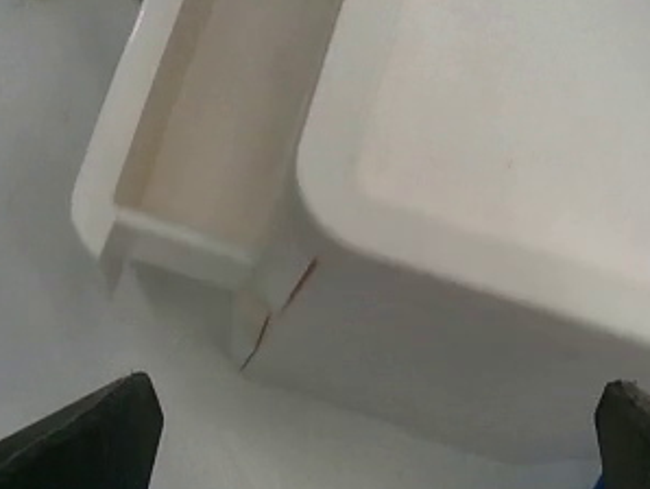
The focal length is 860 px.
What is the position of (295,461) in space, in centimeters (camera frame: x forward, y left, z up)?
(43.9, 1.5, -11.2)

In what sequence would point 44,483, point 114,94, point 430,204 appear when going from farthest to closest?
point 114,94, point 430,204, point 44,483

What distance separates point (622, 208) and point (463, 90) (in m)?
0.056

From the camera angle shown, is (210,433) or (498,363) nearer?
(498,363)

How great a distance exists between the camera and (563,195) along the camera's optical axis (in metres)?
0.235

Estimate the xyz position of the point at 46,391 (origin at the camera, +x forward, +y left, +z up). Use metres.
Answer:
(0.428, 0.135, -0.072)

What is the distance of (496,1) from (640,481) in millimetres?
168

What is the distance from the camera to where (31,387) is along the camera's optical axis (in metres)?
0.427

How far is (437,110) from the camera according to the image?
0.237 metres

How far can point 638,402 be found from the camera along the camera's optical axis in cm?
12.6

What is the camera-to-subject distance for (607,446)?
0.139m

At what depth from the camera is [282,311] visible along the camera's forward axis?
29.9 centimetres

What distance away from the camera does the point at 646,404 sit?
0.124m

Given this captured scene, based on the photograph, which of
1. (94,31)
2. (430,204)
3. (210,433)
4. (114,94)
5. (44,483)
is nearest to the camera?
(44,483)

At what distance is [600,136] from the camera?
0.244 m

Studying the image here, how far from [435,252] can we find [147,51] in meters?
0.161

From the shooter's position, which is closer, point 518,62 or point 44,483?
point 44,483

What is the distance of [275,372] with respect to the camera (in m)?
0.414

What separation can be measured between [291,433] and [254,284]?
15.1cm

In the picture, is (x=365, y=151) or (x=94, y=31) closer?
(x=365, y=151)

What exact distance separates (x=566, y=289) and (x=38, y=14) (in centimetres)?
36.7

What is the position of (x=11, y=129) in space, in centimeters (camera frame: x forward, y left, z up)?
(46.1, 15.9, 5.8)

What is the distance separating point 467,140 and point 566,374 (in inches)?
3.24
